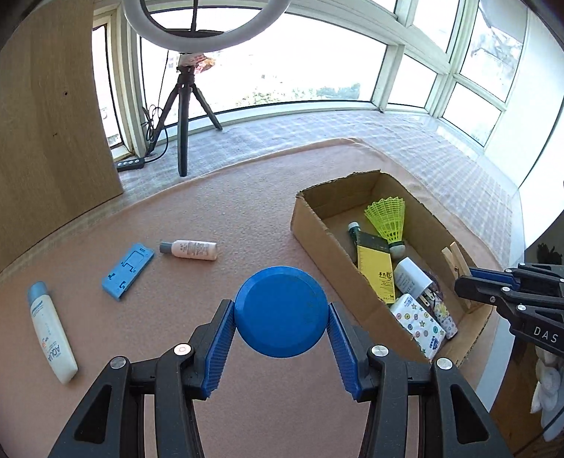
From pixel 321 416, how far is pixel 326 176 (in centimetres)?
36.7

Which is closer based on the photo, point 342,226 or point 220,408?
point 220,408

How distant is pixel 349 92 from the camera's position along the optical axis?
0.732 m

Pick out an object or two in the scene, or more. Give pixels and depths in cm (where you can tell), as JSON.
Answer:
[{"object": "tissue pack", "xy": [419, 324], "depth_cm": 19.5}, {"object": "tripod", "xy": [185, 114], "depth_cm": 33.5}, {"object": "small white bottle", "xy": [191, 250], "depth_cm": 24.9}, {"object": "wooden board", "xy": [39, 114]}, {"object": "power strip", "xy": [130, 164], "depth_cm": 36.8}, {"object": "round blue lid", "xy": [282, 311], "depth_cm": 10.9}]

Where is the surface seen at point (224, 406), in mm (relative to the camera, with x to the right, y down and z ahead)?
(-54, 162, 158)

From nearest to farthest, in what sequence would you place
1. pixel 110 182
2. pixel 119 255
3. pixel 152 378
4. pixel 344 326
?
pixel 152 378, pixel 344 326, pixel 119 255, pixel 110 182

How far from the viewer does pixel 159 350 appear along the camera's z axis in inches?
7.20

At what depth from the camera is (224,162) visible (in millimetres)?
404

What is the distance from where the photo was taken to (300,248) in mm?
291

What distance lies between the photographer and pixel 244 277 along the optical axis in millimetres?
253

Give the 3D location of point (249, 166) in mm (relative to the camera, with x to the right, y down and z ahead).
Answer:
(-57, -113, 397)

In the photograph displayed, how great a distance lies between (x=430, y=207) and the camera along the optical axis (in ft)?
1.310

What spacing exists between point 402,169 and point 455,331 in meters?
0.379

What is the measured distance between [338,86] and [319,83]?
0.096 meters

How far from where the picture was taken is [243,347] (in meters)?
0.201

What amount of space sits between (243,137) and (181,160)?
17.1 cm

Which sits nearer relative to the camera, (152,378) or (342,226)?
(152,378)

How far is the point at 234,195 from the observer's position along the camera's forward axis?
34.1 cm
